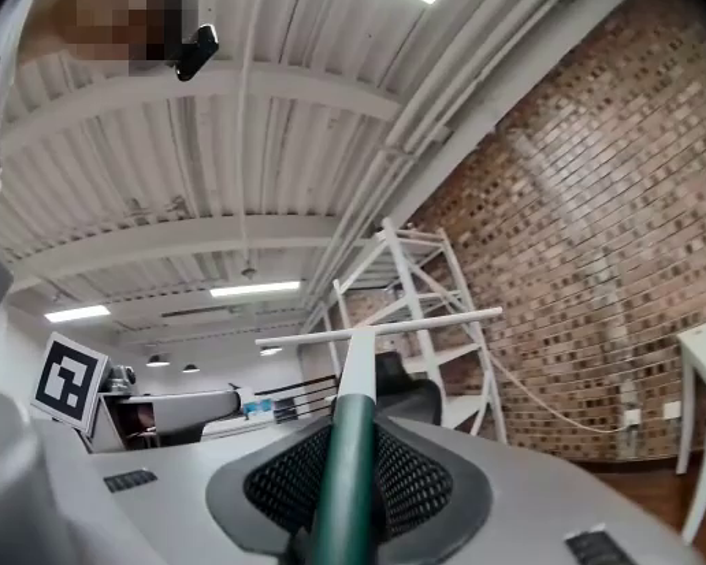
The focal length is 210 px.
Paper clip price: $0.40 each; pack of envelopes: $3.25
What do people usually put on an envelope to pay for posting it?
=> A postage stamp
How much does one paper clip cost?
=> $0.40
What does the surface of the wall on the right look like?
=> It is covered in rows of small bricks in mixed shades of tan and brown.
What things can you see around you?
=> I can see a T-shaped tool with a green handle, a white shelving frame, a brick wall, ceiling lights and a square black-and-white marker.
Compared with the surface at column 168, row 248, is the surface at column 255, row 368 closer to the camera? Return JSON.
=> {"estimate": false}
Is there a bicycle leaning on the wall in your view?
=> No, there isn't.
